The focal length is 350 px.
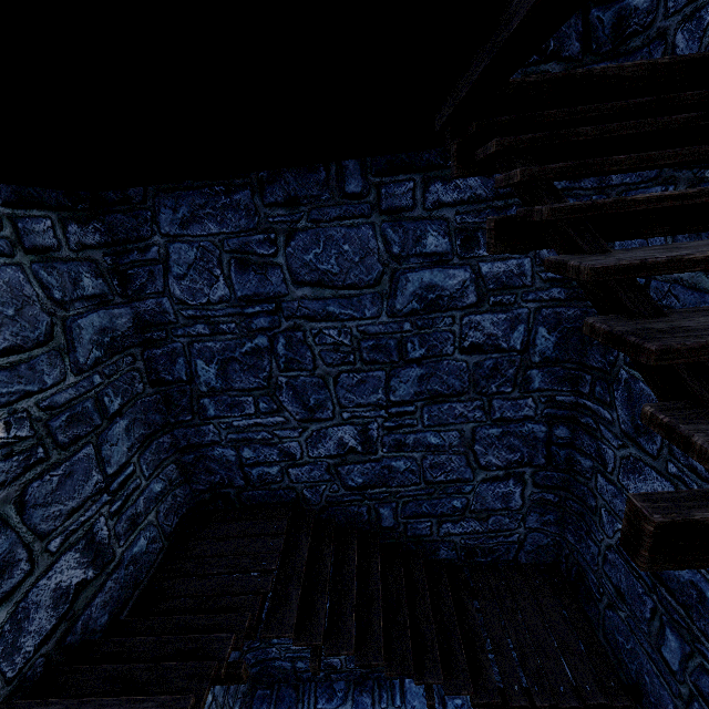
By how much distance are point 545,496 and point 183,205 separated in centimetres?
661

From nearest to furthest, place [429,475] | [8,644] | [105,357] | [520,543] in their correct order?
[8,644], [105,357], [429,475], [520,543]

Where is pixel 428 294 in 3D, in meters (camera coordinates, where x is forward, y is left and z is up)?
(4.56, -0.95, 0.78)

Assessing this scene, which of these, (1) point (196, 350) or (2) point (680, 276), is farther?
(1) point (196, 350)

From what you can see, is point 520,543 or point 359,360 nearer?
point 359,360

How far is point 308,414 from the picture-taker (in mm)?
5215

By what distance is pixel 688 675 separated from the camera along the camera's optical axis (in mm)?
3527

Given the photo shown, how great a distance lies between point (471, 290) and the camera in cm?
453

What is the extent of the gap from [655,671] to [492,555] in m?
2.30

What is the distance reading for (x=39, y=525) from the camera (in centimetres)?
325

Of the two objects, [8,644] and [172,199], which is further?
[172,199]

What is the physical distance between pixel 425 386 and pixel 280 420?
218cm

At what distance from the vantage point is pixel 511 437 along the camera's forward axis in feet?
17.2

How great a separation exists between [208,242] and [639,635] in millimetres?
7030

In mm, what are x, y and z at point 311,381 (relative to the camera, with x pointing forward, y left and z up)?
(5031, 605, -385)

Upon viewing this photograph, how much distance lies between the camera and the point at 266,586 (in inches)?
171

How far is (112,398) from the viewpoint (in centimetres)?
428

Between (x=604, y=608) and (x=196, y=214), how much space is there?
24.6 feet

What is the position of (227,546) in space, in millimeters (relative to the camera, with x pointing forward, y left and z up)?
(4988, 1785, -2705)

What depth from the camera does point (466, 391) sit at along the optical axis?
16.4 feet

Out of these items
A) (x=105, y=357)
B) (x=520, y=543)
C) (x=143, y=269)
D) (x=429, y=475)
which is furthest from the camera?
(x=520, y=543)

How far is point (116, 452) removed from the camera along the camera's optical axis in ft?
14.0

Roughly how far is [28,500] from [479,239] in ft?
17.5
